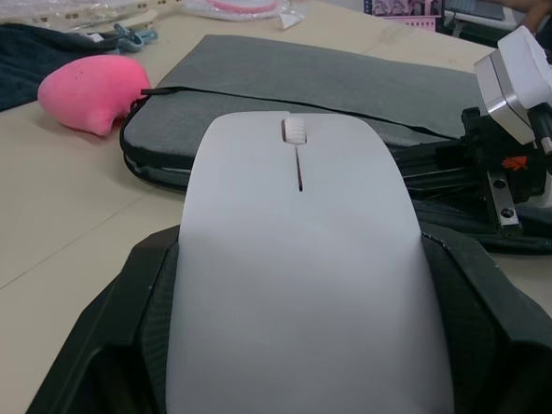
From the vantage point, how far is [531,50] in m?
0.173

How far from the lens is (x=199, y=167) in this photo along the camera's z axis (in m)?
0.095

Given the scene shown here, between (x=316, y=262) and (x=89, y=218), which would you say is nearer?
(x=316, y=262)

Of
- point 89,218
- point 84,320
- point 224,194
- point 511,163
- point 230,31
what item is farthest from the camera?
point 230,31

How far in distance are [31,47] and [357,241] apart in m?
0.460

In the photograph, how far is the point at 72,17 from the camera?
1.517ft

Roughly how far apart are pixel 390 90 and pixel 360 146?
0.312 metres

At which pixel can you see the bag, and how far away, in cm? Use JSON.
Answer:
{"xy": [326, 72], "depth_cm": 40.4}

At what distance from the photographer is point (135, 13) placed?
1.756 ft

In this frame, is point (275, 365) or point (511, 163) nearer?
point (275, 365)

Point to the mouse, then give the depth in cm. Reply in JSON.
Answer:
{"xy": [297, 258], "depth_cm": 7.8}

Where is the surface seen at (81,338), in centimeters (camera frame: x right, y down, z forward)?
(-3.2, 2.2, 6.0)

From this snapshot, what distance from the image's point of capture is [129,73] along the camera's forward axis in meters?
0.350

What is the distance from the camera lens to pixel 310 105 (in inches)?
12.95

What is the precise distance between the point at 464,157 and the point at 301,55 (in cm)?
28.2

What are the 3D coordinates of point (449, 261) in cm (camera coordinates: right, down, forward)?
(3.5, 1.1, 7.4)

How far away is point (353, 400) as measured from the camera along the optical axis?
70 mm

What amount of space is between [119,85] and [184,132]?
0.105 m

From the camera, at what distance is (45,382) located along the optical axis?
56 millimetres
